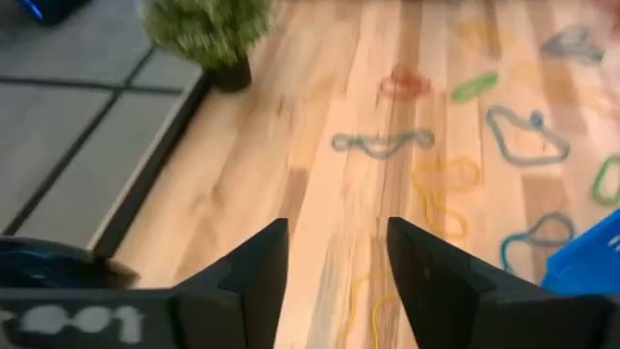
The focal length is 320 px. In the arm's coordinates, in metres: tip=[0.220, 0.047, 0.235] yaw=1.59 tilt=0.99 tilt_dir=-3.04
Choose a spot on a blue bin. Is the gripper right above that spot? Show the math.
Blue bin: at (584, 265)
Spot straight below the gripper: (354, 345)
Error right in the picture ~ 0.236 m
Error up in the picture ~ 0.065 m
Picture right, in the arm's axes = (cos(yaw), sin(yaw)) = (cos(1.59), sin(1.59)) = (-0.019, 1.000)
Picture up, in the arm's axes = (-sin(yaw), cos(yaw)) = (-1.000, -0.019)
Move = error right * picture right + error up * picture up = 0.236 * (-0.019, 1.000) + 0.065 * (-1.000, -0.019) = (-0.069, 0.235) m
New position = tip + move = (0.220, 0.047) + (-0.069, 0.235) = (0.151, 0.282) m
Distance to move = sqrt((-0.069)**2 + 0.235**2) = 0.245 m
Lined up (within 0.02 m)? 0.245 >= 0.02, so no
